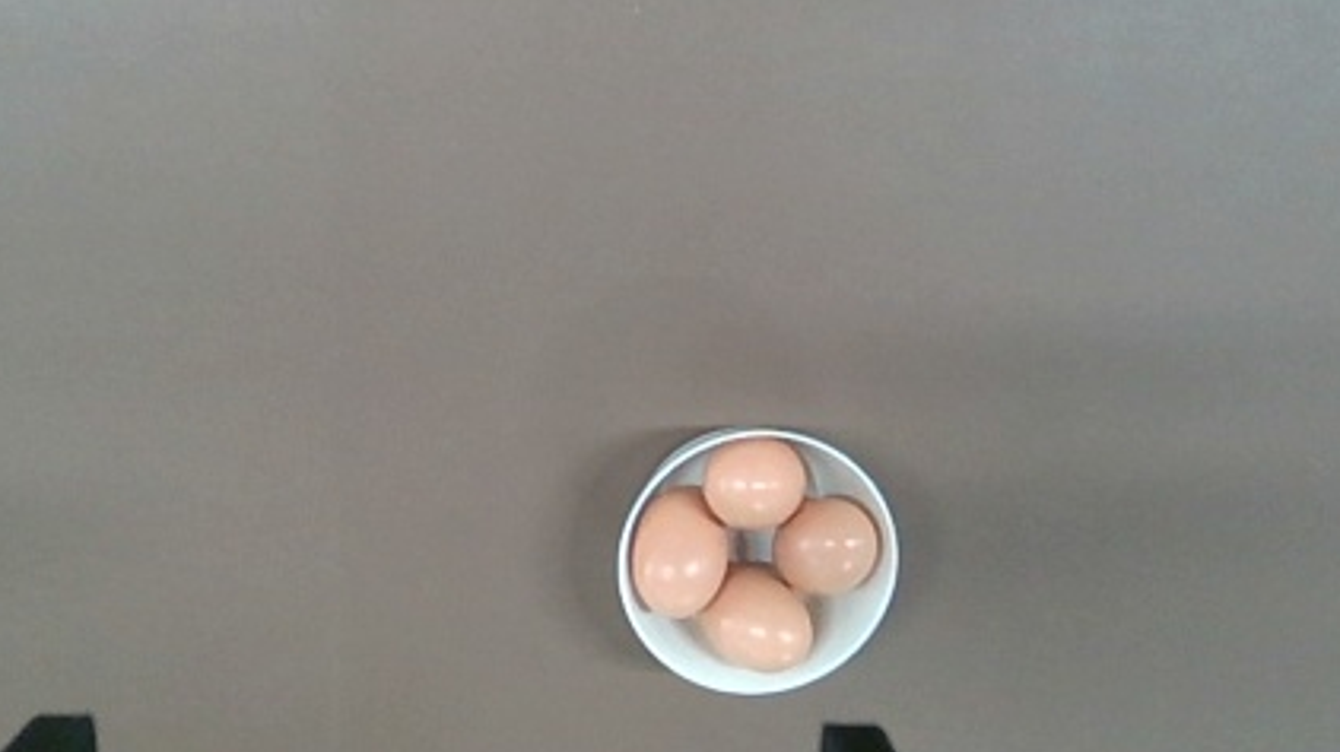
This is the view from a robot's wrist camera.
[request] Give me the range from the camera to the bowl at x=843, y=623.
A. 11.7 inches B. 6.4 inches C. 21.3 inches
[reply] C.
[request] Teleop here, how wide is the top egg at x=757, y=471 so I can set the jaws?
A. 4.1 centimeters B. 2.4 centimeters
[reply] A.
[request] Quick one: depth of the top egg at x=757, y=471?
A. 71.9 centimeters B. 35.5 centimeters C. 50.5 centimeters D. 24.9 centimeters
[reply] C.
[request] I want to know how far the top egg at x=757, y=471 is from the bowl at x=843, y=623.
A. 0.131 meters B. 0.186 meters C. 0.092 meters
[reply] C.
